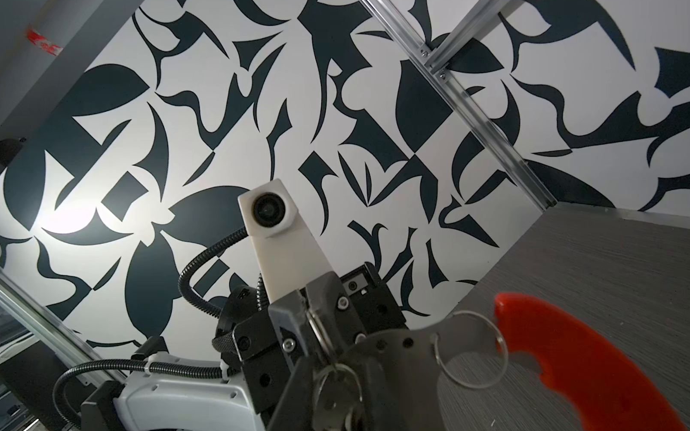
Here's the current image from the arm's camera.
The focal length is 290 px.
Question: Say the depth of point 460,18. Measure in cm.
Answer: 50.0 centimeters

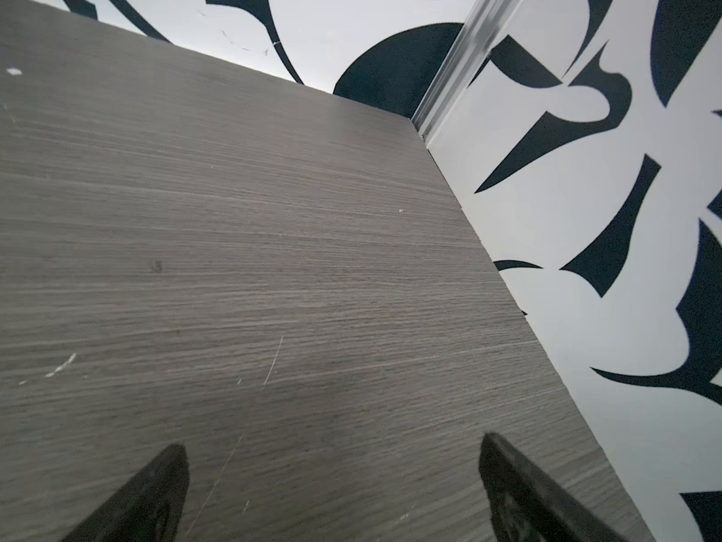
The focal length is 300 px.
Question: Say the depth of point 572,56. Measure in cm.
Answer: 33.7 centimeters

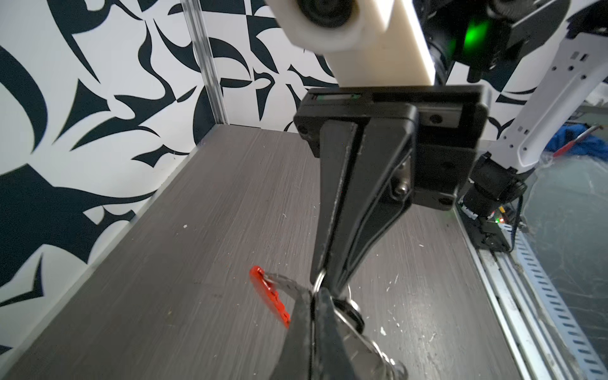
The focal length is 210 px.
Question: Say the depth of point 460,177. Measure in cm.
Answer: 11.5 centimeters

